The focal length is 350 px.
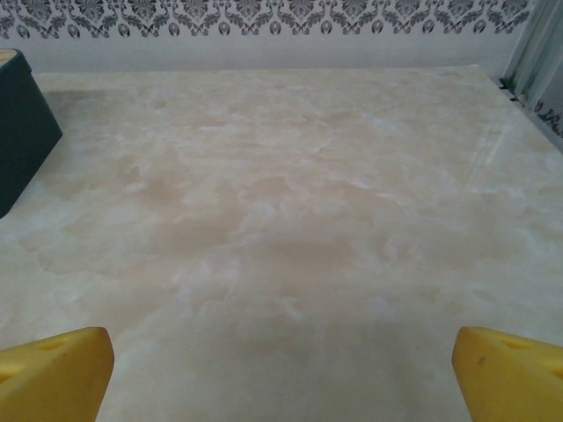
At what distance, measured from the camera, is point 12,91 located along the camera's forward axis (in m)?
0.261

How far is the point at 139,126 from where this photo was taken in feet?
1.097

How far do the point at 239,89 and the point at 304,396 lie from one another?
32.1 cm

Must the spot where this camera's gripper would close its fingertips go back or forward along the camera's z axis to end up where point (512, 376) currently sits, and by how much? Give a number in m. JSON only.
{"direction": "back", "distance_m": 0.021}

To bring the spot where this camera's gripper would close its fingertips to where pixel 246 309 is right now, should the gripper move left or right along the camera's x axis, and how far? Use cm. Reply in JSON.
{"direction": "left", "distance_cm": 2.1}

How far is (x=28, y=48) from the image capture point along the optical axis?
0.415m

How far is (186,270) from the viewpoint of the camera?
0.217 meters

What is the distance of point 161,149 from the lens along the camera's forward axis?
307 mm

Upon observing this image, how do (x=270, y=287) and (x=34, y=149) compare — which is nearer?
(x=270, y=287)

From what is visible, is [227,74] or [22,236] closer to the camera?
[22,236]

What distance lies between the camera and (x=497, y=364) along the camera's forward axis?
7.7 centimetres

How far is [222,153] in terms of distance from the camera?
0.302m

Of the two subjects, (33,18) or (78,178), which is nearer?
(78,178)

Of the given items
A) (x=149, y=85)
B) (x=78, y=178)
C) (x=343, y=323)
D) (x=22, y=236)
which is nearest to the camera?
(x=343, y=323)

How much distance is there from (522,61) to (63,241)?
52.0 cm

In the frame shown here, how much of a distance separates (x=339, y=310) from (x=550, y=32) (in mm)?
420

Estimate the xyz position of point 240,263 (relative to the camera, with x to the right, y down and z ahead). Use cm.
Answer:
(-2.6, 3.1, 22.1)

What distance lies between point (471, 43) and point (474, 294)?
13.90 inches

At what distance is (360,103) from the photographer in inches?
14.25

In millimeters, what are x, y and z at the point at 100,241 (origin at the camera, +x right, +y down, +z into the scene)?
(-123, 18, 234)

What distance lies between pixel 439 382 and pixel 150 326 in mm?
153

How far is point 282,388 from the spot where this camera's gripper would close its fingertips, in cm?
9.0

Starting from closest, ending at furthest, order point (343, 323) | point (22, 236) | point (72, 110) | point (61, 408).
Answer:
1. point (61, 408)
2. point (343, 323)
3. point (22, 236)
4. point (72, 110)

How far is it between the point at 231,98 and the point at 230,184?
141 millimetres

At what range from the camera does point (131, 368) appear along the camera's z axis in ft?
0.574

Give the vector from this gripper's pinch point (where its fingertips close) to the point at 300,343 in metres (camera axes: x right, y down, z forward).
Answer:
(0.009, 0.033, 0.091)

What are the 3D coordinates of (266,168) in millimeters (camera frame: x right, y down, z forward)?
(-12, -38, 287)
